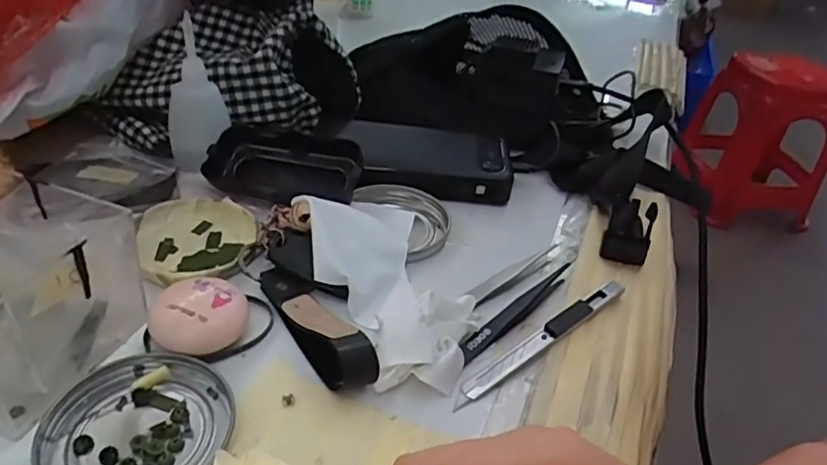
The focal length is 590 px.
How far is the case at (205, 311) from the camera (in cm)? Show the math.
Edges: (148, 316), (249, 316)
True size across the line of sight ≈ 5.3 cm
Apparent size = 249 − 148 = 101 px
Distance = focal length × true size / apparent size = 590 × 5.3 / 101 = 31.0 cm
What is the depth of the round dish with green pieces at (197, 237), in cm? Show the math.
Edges: (136, 237), (258, 237)
True size across the line of sight ≈ 7.7 cm
Apparent size = 258 − 136 = 122 px
Distance = focal length × true size / apparent size = 590 × 7.7 / 122 = 37.2 cm
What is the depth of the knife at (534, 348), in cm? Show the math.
Edges: (456, 401), (618, 283)
True size across the line of sight ≈ 11.3 cm
Apparent size = √((618 − 456)² + (401 − 283)²) = 200 px
Distance = focal length × true size / apparent size = 590 × 11.3 / 200 = 33.3 cm
